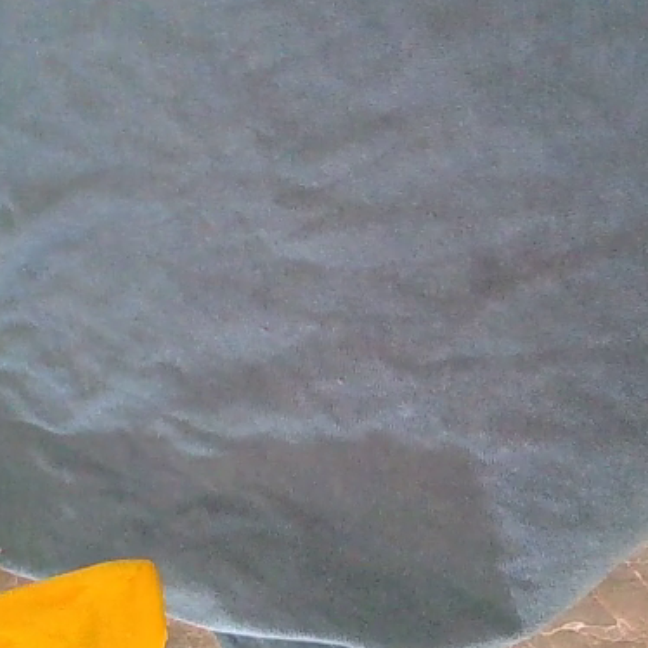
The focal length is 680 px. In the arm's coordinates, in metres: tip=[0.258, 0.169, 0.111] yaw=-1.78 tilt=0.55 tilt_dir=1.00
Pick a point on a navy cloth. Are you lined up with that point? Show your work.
Navy cloth: at (349, 272)
Spot straight below the gripper: (611, 388)
Gap right in the picture: about -0.079 m
Gap up in the picture: about 0.024 m
Picture right, in the arm's axes = (cos(yaw), sin(yaw)) = (cos(-1.78), sin(-1.78)) = (-0.208, -0.978)
Picture up, in the arm's axes = (-sin(yaw), cos(yaw)) = (0.978, -0.208)
Move = gap right * picture right + gap up * picture up = -0.079 * (-0.208, -0.978) + 0.024 * (0.978, -0.208) = (0.040, 0.072) m
New position = tip + move = (0.258, 0.169) + (0.040, 0.072) = (0.298, 0.241) m
Length of the move = sqrt(0.040^2 + 0.072^2) = 0.082 m
Lined up (within 0.02 m)? 0.082 >= 0.02, so no
